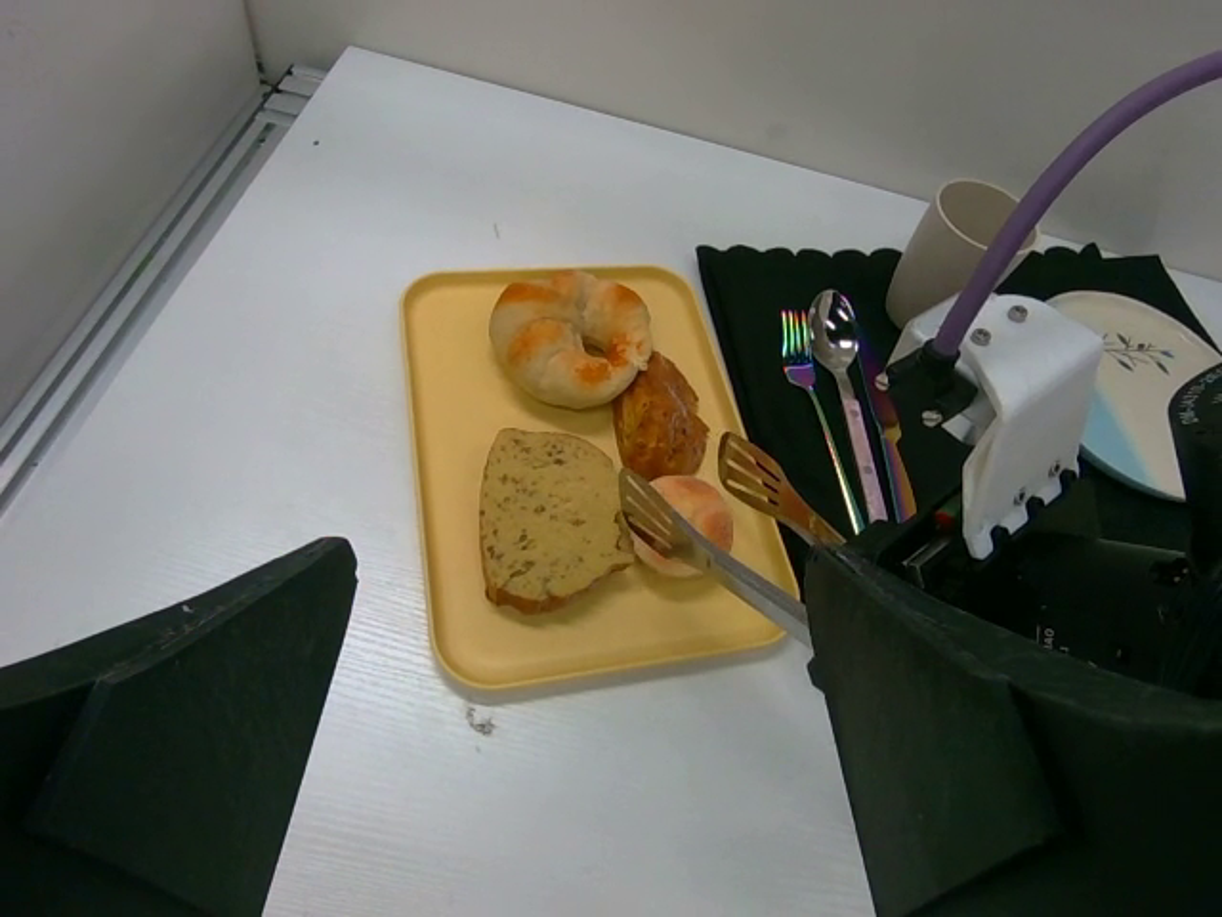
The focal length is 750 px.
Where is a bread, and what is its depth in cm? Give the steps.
Pixel: (554, 530)
Edges: (480, 521), (623, 521)
Apparent size = 623 - 480 = 143 px
Physical size: about 8.3 cm
Depth = focal length * physical size / apparent size = 750 * 8.3 / 143 = 43.5 cm
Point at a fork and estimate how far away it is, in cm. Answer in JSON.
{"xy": [795, 329], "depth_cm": 56.3}
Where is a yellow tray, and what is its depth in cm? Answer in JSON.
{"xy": [638, 619], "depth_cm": 43.7}
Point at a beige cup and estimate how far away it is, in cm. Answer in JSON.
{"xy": [961, 220], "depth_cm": 55.2}
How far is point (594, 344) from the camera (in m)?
0.508
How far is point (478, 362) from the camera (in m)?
0.513
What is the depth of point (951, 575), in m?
0.230
